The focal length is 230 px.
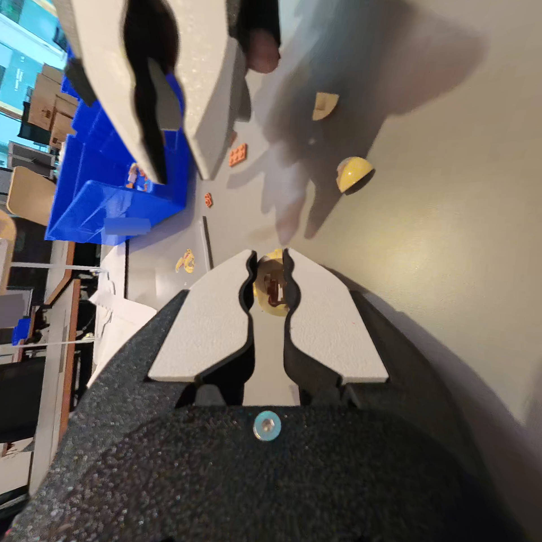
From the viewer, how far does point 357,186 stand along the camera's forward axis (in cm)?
14.9

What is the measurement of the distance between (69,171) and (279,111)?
1.460 feet

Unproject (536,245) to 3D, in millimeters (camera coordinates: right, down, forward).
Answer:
(110, -11, 94)

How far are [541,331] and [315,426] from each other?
0.350 feet

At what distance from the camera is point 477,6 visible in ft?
0.387

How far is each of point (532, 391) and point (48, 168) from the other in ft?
10.838

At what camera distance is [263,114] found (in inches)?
8.70

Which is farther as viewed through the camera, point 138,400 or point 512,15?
point 512,15

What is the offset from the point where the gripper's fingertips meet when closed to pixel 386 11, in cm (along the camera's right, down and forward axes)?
(7.7, -16.1, 0.8)

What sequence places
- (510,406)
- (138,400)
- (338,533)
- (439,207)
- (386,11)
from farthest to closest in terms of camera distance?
1. (386,11)
2. (439,207)
3. (510,406)
4. (138,400)
5. (338,533)

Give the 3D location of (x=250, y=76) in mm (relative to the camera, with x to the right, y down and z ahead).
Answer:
(-21, -207, 241)

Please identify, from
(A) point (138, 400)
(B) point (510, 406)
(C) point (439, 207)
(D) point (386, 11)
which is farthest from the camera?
(D) point (386, 11)

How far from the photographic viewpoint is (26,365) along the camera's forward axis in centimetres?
183.6

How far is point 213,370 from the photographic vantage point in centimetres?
6.4

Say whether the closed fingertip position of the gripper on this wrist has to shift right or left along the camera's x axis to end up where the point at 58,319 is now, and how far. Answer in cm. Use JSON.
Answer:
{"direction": "left", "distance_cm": 144.3}

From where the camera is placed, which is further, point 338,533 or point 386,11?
point 386,11

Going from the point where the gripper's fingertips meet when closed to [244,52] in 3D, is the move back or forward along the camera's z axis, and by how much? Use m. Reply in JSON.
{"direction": "back", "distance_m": 0.043}

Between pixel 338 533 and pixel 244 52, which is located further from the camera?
pixel 244 52

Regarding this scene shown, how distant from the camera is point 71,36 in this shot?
0.100 meters

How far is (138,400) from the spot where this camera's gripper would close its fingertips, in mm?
101

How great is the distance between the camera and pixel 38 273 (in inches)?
74.94

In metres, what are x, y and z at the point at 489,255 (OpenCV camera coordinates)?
(0.099, -0.007, 0.103)

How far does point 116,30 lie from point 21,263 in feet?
1.687

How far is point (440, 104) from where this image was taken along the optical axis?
123 mm

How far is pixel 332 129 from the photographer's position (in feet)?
0.547

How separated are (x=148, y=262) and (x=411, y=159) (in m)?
0.358

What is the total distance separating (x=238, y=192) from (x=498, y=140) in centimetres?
18.8
